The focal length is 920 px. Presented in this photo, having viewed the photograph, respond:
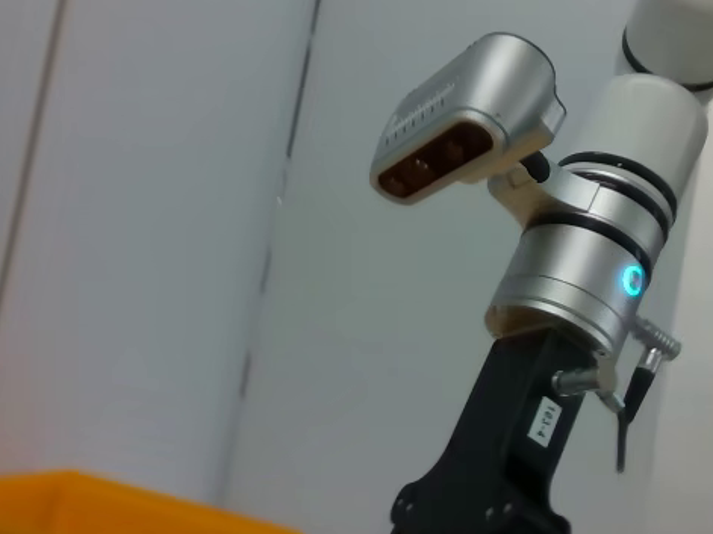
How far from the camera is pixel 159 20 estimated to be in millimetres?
692

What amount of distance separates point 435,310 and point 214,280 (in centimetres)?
21.7

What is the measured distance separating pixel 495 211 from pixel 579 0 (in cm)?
22.1

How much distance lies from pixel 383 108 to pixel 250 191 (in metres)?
0.165

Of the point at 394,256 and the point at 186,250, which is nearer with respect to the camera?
the point at 186,250

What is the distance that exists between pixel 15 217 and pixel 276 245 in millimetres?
404

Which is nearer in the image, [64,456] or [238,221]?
[64,456]

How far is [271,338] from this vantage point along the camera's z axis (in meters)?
0.953

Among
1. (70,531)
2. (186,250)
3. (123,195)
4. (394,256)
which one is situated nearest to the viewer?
(70,531)

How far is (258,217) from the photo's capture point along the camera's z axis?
0.928 meters

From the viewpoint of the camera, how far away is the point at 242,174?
0.882 m

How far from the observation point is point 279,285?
959 mm

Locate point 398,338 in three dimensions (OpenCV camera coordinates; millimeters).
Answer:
(42, 71, 912)

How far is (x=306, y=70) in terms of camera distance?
97.4 cm

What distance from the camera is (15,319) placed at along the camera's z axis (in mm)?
598

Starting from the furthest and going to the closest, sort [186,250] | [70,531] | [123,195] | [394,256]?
1. [394,256]
2. [186,250]
3. [123,195]
4. [70,531]

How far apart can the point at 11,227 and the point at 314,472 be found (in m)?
0.446

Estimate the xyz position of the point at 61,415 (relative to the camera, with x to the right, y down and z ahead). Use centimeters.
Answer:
(-21.0, 10.6, 66.4)

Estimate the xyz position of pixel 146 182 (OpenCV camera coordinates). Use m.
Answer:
(-0.164, -0.066, 0.721)

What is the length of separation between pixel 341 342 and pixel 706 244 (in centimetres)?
186.9

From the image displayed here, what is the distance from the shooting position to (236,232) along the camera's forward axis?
889 millimetres

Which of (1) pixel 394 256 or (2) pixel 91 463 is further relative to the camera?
(1) pixel 394 256

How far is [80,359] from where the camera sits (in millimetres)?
676
